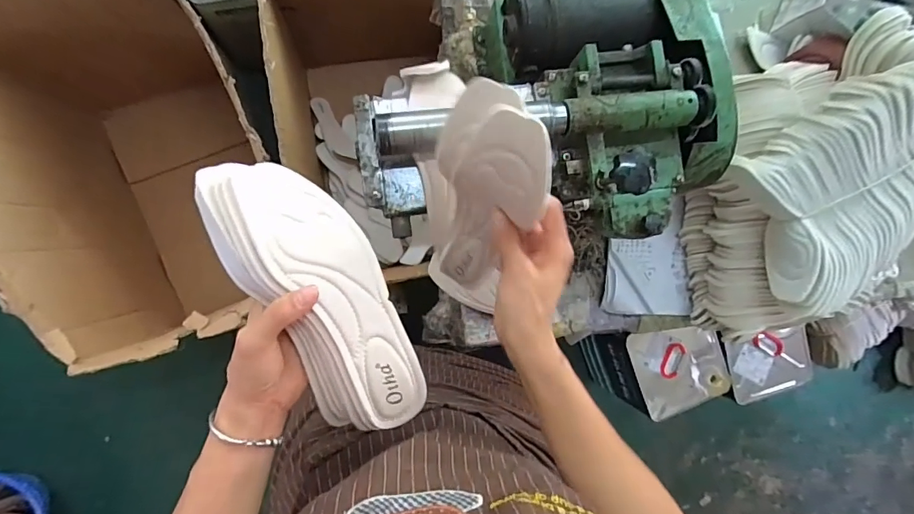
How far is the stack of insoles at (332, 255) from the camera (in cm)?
32.6
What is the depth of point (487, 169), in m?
0.363
